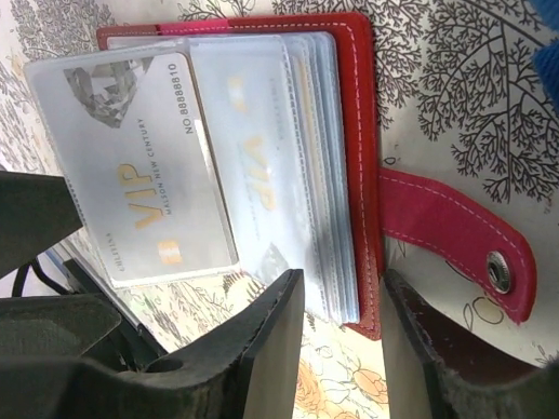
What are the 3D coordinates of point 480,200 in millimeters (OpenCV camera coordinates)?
(50, -2, 111)

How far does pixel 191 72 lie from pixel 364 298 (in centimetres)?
9.6

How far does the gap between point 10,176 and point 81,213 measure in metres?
0.031

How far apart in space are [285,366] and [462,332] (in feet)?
0.132

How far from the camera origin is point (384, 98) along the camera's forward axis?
122 mm

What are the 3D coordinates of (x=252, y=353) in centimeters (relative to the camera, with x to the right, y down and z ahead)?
(-0.4, 2.5, 8.1)

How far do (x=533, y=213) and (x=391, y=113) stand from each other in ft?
0.145

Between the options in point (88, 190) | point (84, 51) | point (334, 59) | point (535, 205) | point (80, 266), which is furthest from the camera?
point (80, 266)

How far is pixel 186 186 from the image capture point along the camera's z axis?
7.21 inches

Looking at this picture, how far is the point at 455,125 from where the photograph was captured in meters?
0.109

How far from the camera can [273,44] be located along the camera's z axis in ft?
0.430

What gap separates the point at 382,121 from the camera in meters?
0.126

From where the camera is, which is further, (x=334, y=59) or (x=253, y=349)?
(x=334, y=59)

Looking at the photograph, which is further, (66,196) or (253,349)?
(66,196)

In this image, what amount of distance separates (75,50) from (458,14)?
23.1 cm

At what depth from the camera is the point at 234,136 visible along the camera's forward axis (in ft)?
0.528

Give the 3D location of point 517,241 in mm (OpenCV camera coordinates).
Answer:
(57, 8, 106)

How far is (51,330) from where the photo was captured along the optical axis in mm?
143

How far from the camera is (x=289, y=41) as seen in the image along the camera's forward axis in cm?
12.7

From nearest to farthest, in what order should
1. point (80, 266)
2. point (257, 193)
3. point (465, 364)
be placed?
point (465, 364)
point (257, 193)
point (80, 266)

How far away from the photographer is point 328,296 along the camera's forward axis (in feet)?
0.520

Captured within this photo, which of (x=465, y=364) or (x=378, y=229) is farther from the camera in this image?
(x=378, y=229)

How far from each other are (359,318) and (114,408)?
0.428 ft
